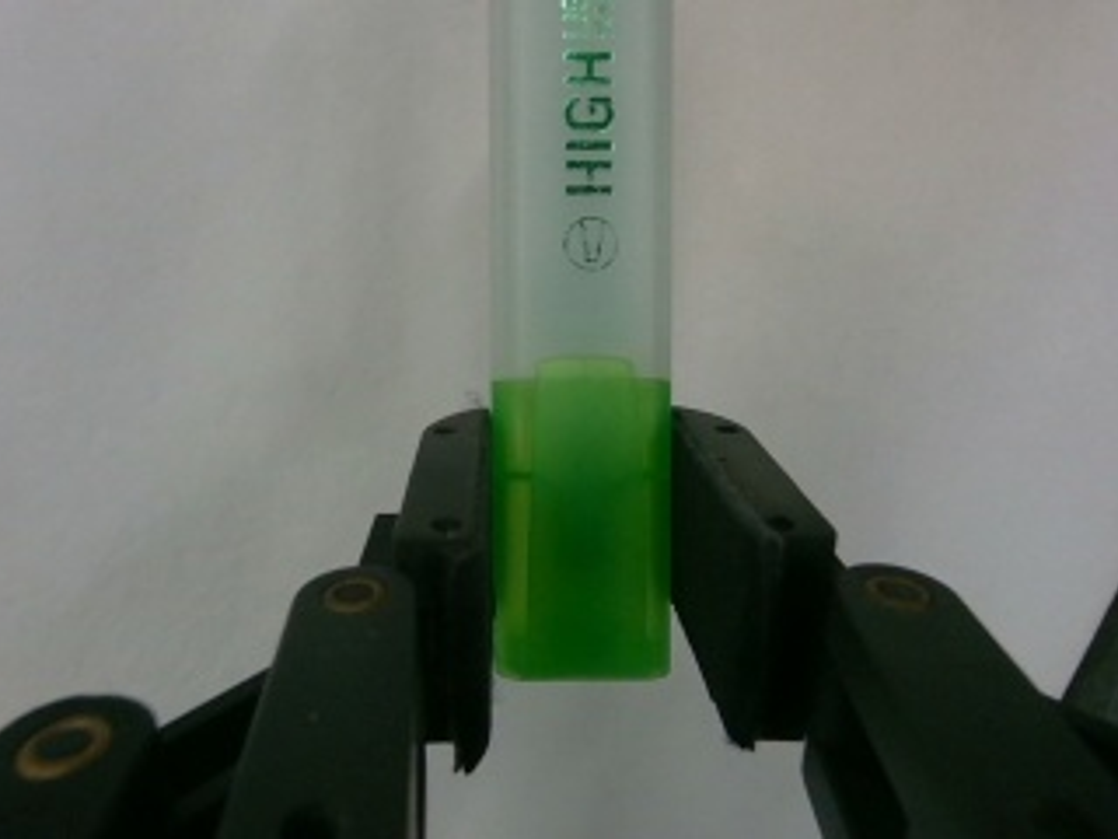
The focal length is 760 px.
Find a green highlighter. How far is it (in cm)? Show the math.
Location: (581, 351)
Opposite edges: (494, 340), (669, 340)
Size in the image = 669 - 494 = 175 px
Physical size ~ 2.0 cm
Distance = focal length * physical size / size in the image = 760 * 2.0 / 175 = 8.7 cm
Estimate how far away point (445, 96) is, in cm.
15.5
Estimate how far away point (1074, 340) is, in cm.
16.7
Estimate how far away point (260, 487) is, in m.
0.142
